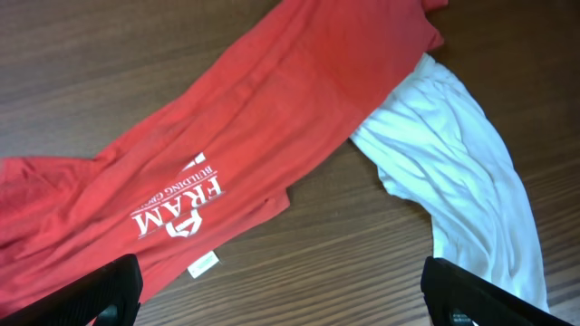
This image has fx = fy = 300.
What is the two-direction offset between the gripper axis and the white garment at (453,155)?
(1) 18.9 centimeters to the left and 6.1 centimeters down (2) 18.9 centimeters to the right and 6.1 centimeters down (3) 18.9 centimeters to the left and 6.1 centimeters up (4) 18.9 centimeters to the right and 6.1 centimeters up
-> 2
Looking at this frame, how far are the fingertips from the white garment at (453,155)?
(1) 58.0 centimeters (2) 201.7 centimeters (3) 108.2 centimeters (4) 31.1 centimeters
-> 4
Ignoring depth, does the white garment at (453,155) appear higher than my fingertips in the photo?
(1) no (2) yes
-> 2
